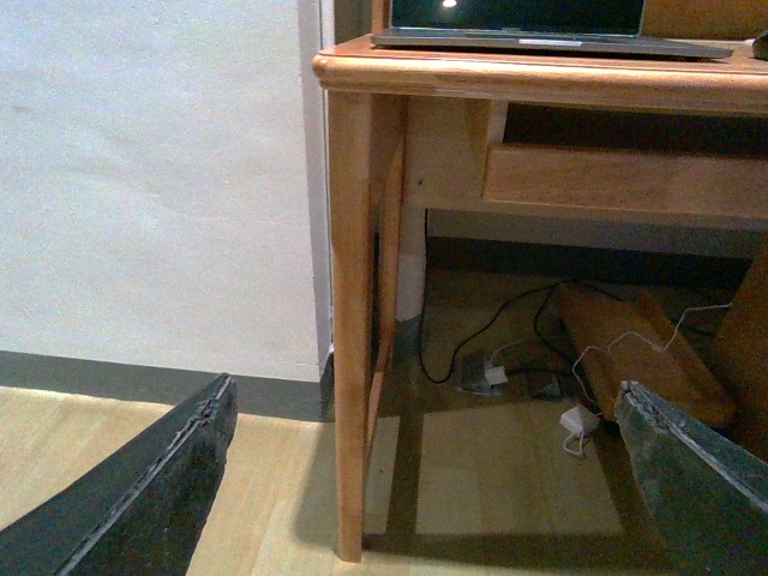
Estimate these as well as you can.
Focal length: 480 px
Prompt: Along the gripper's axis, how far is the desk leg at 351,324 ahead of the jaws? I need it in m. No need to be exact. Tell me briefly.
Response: Estimated 0.36 m.

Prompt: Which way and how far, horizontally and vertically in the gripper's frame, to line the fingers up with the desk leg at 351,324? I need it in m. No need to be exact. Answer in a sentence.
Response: It's 0.04 m left and 0.22 m down in the gripper's frame.

